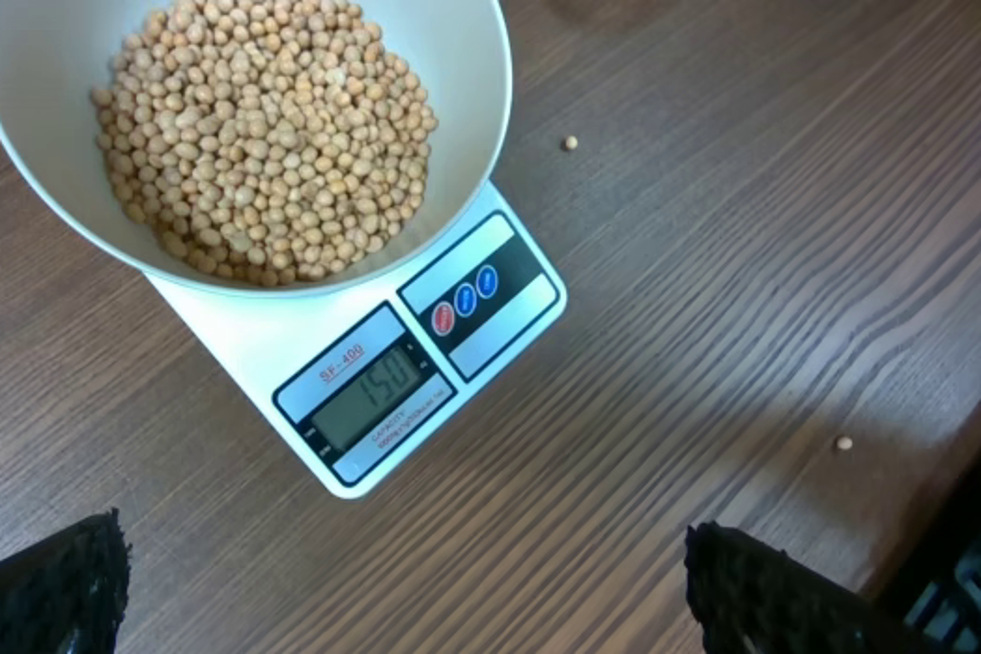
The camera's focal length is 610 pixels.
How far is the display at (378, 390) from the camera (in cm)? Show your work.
Physical span ~ 5.0 cm
Edge pixels: (325, 436), (410, 363)
Apparent span = sqrt((410 - 325)**2 + (436 - 363)**2) = 112 px
Distance = focal length * physical span / apparent span = 610 * 5.0 / 112 = 27.2 cm
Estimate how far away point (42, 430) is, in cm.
25.6
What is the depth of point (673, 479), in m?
0.324
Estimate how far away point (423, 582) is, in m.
0.287
